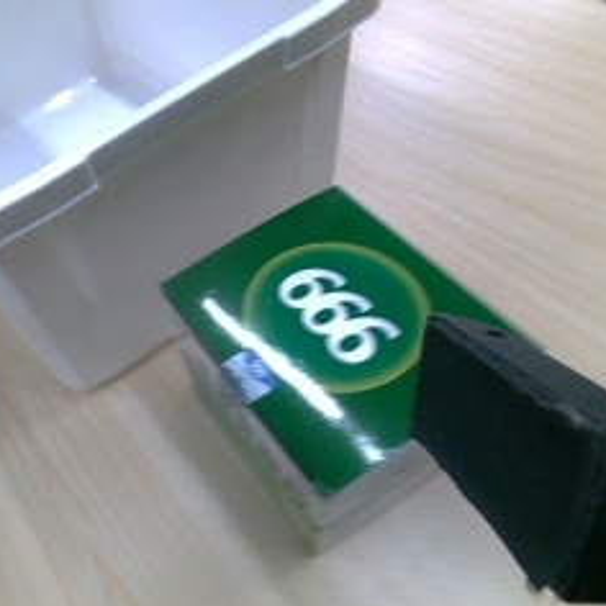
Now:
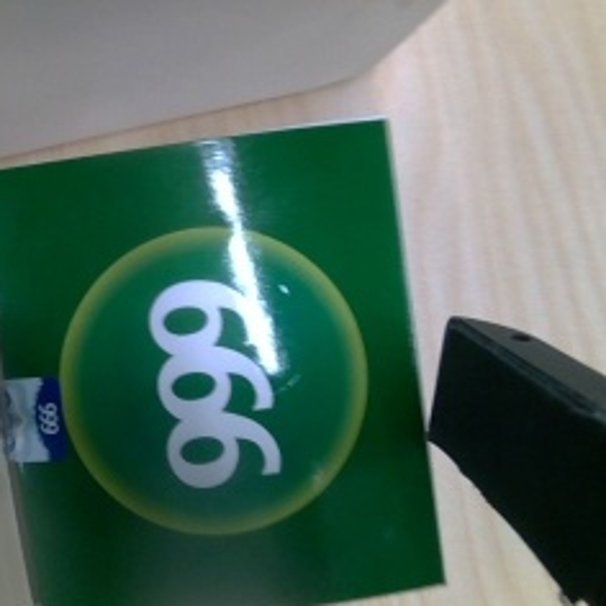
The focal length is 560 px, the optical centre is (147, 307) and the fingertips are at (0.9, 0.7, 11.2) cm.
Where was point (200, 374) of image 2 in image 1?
[324, 310]
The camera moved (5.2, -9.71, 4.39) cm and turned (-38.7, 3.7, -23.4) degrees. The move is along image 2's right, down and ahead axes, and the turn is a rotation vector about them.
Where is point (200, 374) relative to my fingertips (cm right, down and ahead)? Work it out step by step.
In image 1: (324, 310)
Lens distortion: small
With the camera's turn undone = (324, 310) rotated by (38.7, -3.7, 23.4) degrees = (387, -29)
Shift in y = -29 - 374 = -403 px
Pixels from centre = -29 - 307 = -336 px
Depth = (focal length * move down - pixels from centre * move ahead) / shift = (560 * (-9.71) - (-336) * 4.39) / (-403) = (-5437.6 - (-1475.04)) / (-403) = -3962.56 / (-403) = 9.8 cm
Right of the camera = (x - centre x) * depth / focal length = (200 - 147) * 9.8 / 560 = 0.9 cm
Down from the camera = (y - centre y) * depth / focal length = (374 - 307) * 9.8 / 560 = 1.2 cm
Offset = (right, down, depth) - fingertips = (0.9, 1.2, 9.8) - (0.9, 0.7, 11.2) = (0.0, 0.5, -1.4) cm
Between the fingers? yes
